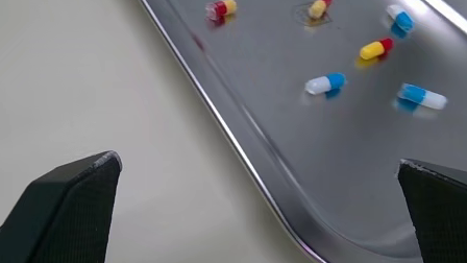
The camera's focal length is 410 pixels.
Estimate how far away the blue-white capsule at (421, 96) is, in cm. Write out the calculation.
True size: about 2.4 cm
Edges: (401, 89), (445, 104)
Size in the image = sqrt((445 - 401)^2 + (104 - 89)^2) = 46 px
Depth = focal length * true size / size in the image = 410 * 2.4 / 46 = 21.4 cm
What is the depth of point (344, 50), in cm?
22.6
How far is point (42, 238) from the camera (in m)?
0.06
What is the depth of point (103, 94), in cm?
18.6
